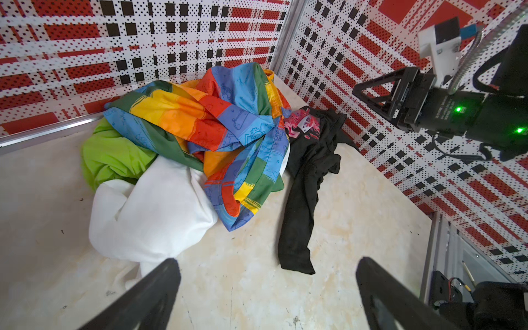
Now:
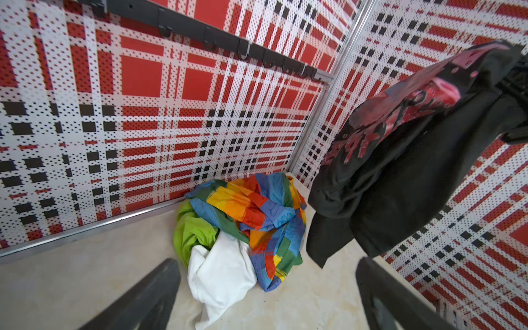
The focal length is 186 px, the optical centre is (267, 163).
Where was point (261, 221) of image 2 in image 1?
[219, 138]
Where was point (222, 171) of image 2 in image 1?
[168, 69]
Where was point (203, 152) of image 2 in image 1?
[113, 27]
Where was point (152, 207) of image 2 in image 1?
[57, 126]
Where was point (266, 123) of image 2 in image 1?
out of view
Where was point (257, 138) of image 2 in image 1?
[216, 7]
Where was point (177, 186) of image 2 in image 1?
[94, 93]
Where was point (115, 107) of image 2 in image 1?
out of view
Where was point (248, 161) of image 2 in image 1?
[210, 55]
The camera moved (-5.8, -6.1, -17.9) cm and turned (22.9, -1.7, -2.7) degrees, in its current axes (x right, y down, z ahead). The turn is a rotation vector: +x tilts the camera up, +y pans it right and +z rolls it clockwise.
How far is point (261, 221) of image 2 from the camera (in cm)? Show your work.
Same point in image 1: (219, 138)
Lens distortion: small
Without the rotation = (219, 138) rotated by (-22.9, 1.7, 2.7) degrees = (223, 211)
Disparity in x = 223 - 261 = -38 px
Pixels from centre = 223 - 267 = -44 px
Depth = (focal length × move right - pixels from centre × move ahead) / disparity = (186 × (-5.8) - (-44) × (-17.9)) / (-38) = (-1078.8 - 787.6) / (-38) = -1866.4 / (-38) = 49.1 cm
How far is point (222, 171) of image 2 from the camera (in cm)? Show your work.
Same point in image 1: (168, 69)
Lens distortion: small, but non-square pixels can throw off triangulation
Depth ≈ 71.4 cm
